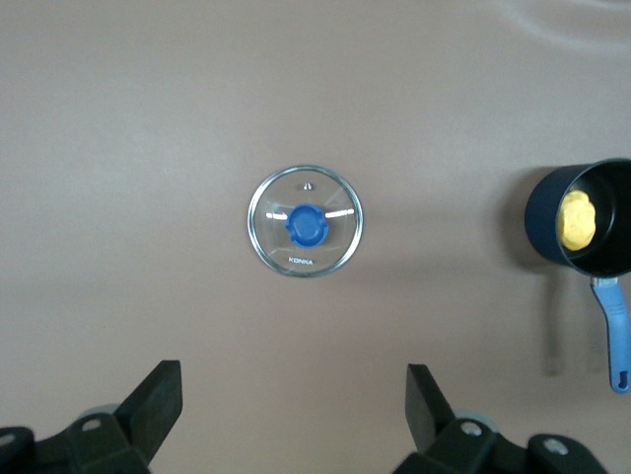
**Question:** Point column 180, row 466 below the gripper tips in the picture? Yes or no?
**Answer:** Yes

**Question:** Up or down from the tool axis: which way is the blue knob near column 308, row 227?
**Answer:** Up

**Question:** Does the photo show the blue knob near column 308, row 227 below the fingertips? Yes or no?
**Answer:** No

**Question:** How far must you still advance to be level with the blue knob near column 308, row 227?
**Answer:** 36.7 cm

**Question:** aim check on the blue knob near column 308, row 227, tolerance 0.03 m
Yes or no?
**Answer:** No

